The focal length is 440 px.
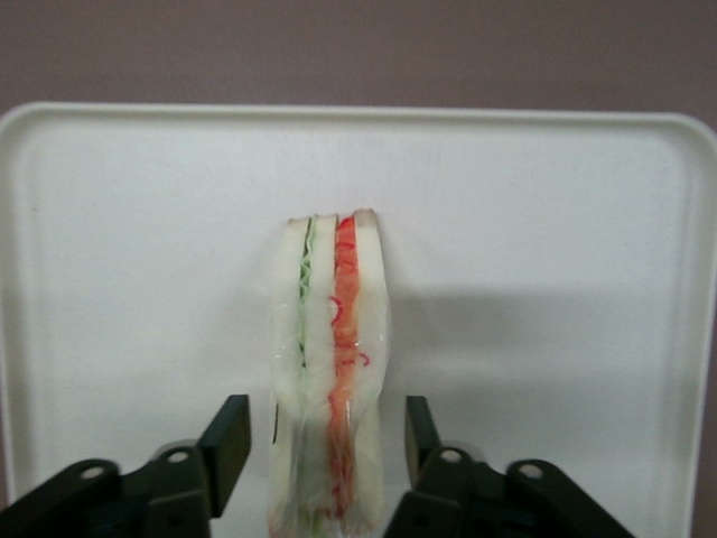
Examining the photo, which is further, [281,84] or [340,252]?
[281,84]

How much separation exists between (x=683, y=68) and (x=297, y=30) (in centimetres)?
20.2

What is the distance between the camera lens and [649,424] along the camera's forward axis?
246 mm

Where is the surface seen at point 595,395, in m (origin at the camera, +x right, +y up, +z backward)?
(0.132, -0.068, -0.243)

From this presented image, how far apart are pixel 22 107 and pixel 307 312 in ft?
0.623

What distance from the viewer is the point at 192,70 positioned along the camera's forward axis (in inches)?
8.91

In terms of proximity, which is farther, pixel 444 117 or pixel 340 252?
pixel 444 117

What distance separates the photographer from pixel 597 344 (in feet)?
0.789

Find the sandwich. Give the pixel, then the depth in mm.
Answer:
(328, 370), 182 mm

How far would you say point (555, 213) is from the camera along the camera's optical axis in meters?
0.233

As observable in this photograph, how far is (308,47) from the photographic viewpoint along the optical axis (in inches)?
8.86

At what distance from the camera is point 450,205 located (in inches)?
9.13

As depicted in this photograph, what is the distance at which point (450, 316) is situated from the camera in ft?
0.781

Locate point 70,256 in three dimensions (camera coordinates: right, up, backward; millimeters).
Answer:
(-157, 10, -233)

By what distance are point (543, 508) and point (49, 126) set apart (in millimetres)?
274

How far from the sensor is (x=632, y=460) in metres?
0.248

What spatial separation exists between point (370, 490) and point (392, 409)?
7.2 centimetres

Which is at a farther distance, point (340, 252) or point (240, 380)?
point (240, 380)
